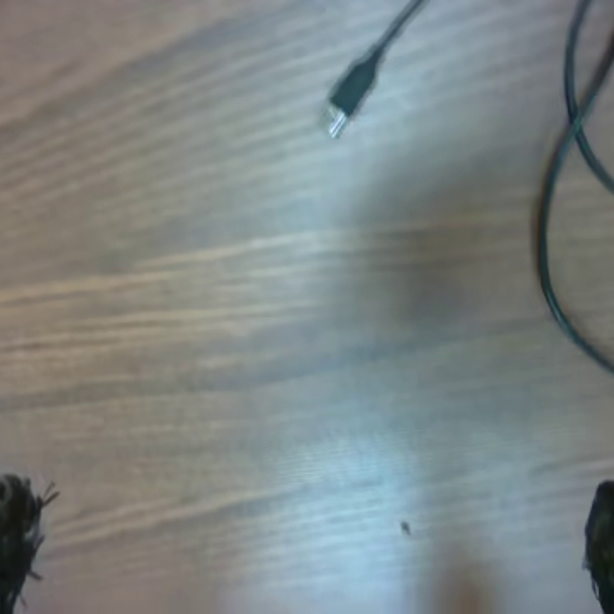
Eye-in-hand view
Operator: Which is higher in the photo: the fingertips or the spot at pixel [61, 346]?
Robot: the spot at pixel [61, 346]
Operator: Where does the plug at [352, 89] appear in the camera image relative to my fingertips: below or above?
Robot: above
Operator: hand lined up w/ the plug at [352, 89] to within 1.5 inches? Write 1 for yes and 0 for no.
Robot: 0
